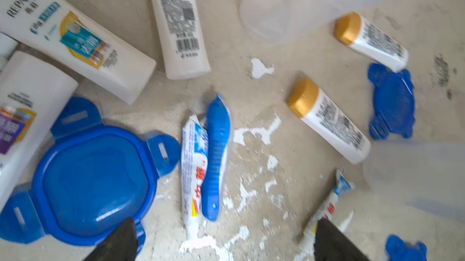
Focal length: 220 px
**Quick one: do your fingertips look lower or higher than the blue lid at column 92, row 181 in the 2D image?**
lower

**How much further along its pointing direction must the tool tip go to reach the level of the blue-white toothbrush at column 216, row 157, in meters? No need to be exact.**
0.10

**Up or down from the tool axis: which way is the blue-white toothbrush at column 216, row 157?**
down

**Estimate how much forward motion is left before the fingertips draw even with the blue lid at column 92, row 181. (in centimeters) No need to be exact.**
7

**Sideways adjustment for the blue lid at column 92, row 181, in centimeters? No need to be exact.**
10 left

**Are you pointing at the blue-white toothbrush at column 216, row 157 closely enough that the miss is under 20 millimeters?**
no

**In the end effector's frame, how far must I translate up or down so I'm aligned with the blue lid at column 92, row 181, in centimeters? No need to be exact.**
4 down

